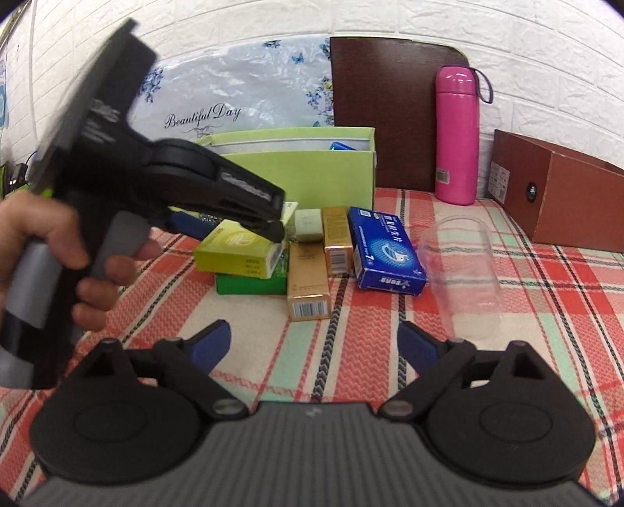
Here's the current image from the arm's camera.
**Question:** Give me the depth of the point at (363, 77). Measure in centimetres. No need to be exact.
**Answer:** ~38 cm

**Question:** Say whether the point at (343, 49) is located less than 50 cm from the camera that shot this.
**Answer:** Yes

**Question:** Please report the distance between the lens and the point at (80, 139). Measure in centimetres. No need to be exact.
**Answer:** ~8 cm

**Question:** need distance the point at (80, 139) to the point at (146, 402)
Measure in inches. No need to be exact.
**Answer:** ~4 in

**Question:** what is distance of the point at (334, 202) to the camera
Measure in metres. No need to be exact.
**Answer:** ~0.31 m

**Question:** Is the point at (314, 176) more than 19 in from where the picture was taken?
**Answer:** No

